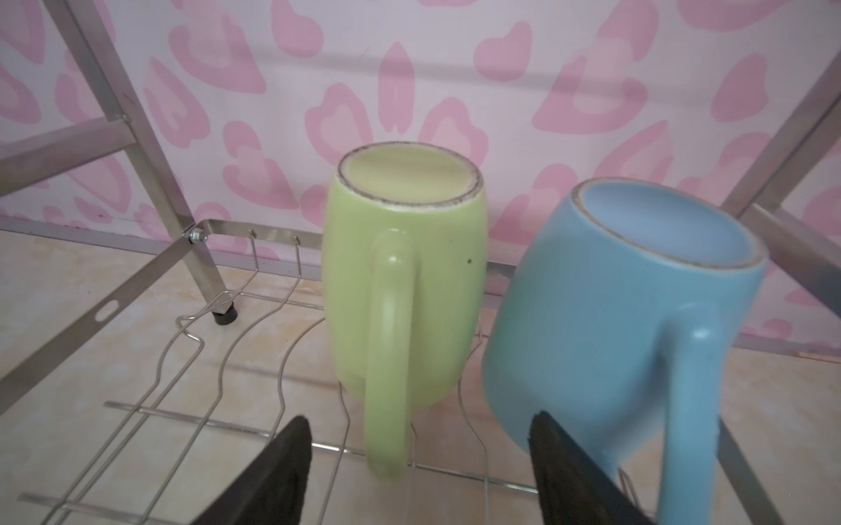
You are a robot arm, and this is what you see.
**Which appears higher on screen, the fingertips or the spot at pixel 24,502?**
the fingertips

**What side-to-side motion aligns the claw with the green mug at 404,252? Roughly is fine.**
left 3 mm

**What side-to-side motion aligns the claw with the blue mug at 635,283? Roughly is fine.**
right 66 mm

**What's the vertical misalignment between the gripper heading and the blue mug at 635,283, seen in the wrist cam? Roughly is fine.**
up 43 mm

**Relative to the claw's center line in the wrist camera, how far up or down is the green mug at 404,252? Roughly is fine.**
up 48 mm

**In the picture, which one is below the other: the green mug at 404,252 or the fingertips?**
the fingertips

